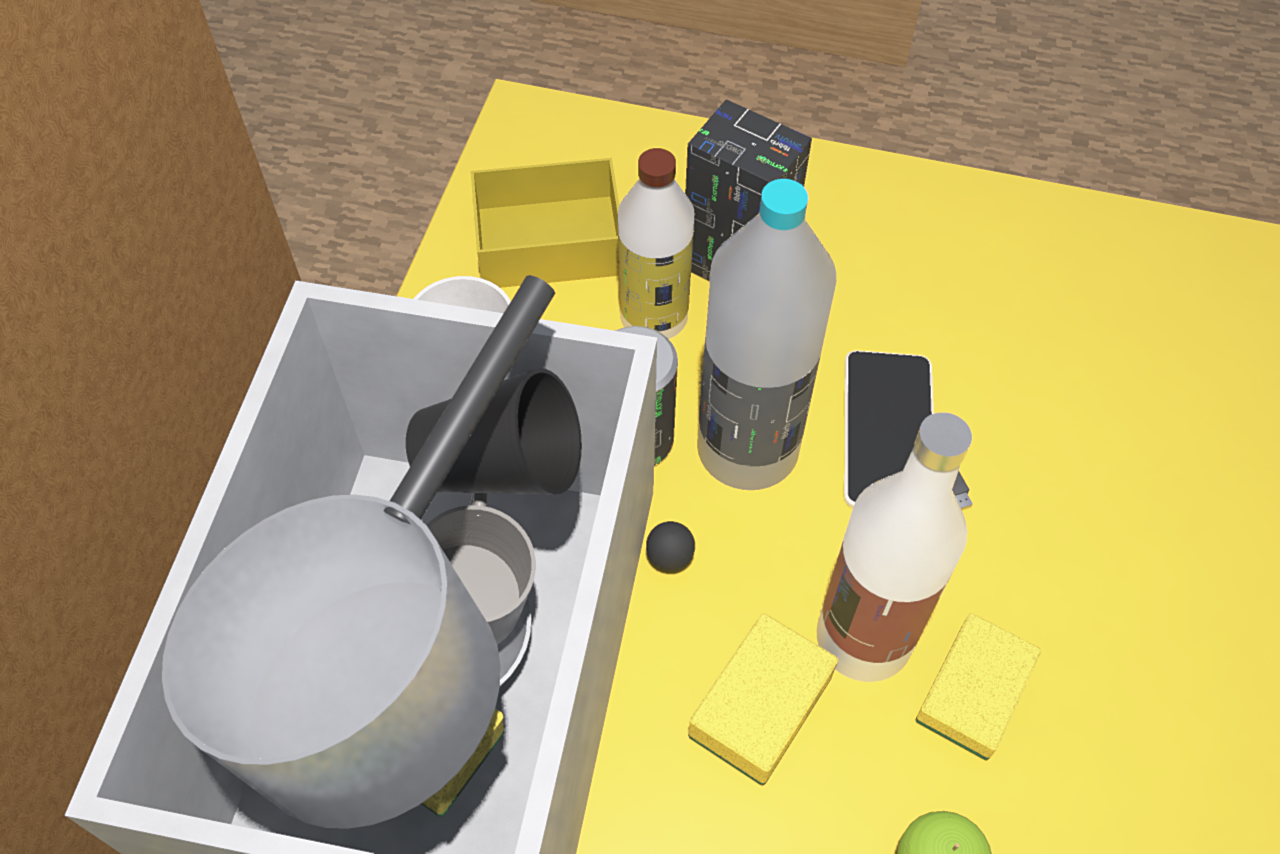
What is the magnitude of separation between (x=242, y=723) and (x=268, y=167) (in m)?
1.935

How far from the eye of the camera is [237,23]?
271.8 centimetres

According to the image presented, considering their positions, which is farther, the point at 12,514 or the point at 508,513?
the point at 12,514

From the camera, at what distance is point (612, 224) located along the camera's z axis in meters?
1.193

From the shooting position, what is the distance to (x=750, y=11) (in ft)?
8.621

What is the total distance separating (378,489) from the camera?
103.9 centimetres

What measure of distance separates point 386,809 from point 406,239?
5.958ft

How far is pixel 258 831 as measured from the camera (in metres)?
0.679

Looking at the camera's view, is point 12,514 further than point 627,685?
Yes

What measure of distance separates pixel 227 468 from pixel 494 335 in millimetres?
197

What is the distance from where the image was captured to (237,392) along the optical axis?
5.320ft

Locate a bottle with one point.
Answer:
(655, 247)

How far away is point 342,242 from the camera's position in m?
2.391

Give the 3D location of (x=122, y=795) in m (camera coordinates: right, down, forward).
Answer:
(-0.299, 0.213, 0.719)

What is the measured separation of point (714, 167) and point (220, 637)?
0.545m

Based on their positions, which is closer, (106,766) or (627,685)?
(106,766)

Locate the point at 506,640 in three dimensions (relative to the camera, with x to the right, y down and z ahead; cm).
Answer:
(-10.2, 16.3, 95.0)

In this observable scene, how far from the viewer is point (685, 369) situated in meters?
1.108
